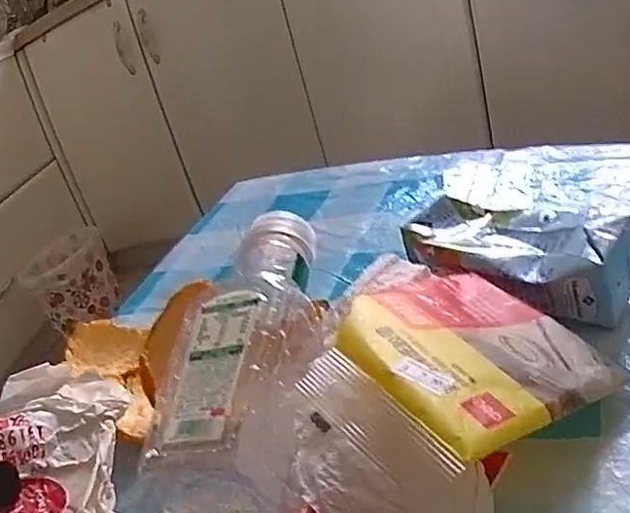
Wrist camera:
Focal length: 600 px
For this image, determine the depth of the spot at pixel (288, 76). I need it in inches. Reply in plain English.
The distance from the camera to the spot at pixel (288, 76) is 50.0 in.
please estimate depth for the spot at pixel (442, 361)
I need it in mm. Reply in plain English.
The spot at pixel (442, 361) sits 216 mm from the camera.
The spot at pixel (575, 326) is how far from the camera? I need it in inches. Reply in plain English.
Along the camera's viewing axis, the spot at pixel (575, 326) is 11.1 in out.
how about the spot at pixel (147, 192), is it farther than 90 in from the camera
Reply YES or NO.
NO.
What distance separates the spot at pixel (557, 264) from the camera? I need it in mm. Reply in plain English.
The distance from the camera to the spot at pixel (557, 264) is 272 mm.
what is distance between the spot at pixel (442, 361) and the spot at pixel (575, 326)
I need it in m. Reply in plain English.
Going straight from the spot at pixel (442, 361) to the spot at pixel (575, 326) covers 0.107 m.
